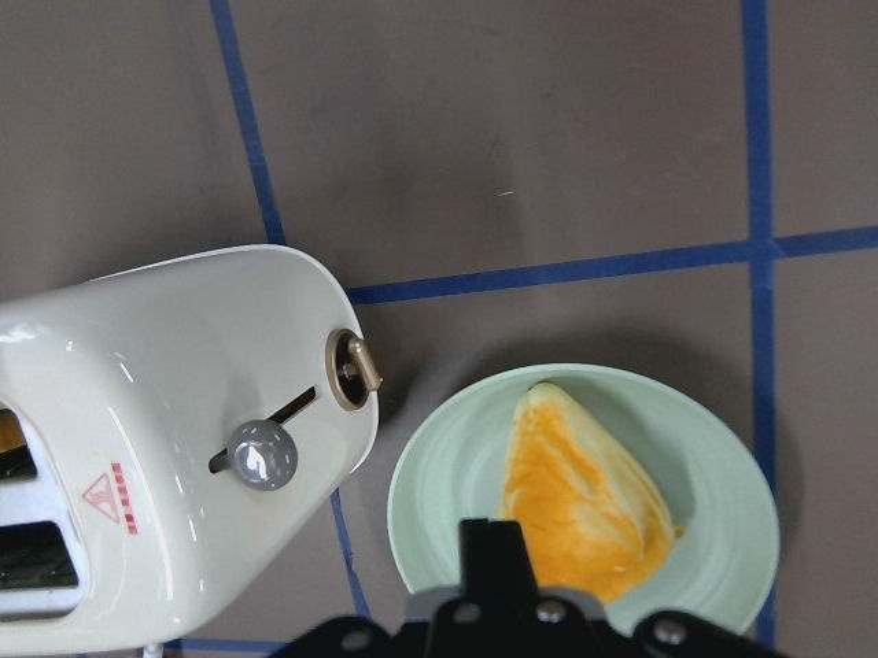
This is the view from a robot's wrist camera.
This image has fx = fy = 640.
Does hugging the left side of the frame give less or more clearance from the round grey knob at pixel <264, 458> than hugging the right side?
less
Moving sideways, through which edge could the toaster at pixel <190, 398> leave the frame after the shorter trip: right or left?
left
